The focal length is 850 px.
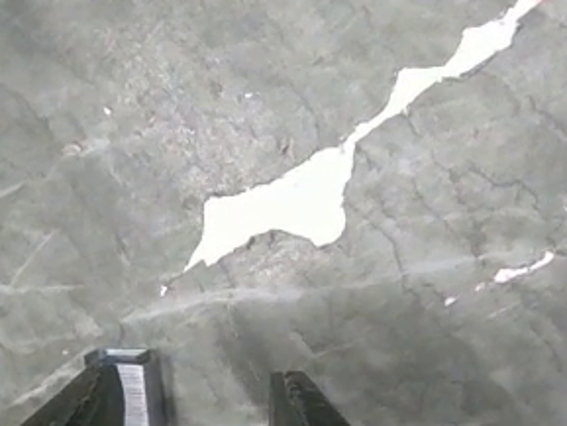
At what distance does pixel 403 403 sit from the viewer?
6.29 inches

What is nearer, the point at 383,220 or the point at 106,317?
the point at 383,220

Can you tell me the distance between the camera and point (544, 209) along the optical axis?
148mm

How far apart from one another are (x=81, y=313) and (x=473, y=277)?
0.271ft

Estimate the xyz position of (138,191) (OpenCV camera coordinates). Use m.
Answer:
(-0.030, -0.004, 0.173)

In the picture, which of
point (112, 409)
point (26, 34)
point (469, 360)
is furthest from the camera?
point (26, 34)

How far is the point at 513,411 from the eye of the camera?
15.3 centimetres

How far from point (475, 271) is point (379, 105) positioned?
34 millimetres

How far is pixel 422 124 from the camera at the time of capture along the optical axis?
0.153 m

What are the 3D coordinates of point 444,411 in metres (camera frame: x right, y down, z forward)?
(0.029, 0.037, 0.157)

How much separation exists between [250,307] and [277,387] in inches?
1.39

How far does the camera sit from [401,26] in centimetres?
15.2

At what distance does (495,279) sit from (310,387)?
1.66 inches

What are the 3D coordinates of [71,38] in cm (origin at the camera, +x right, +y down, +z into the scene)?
(-4.3, -3.5, 17.4)

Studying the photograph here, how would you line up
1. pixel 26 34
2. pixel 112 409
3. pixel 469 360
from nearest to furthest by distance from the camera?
pixel 112 409 < pixel 469 360 < pixel 26 34

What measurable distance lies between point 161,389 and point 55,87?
2.63 inches

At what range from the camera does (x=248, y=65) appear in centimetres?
16.2

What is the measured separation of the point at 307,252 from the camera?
162mm

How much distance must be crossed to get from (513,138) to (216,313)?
0.214ft

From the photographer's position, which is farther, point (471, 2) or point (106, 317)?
point (106, 317)

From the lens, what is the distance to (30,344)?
0.186 m

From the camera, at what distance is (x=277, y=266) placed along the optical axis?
0.165m

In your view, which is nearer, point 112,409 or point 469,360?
point 112,409
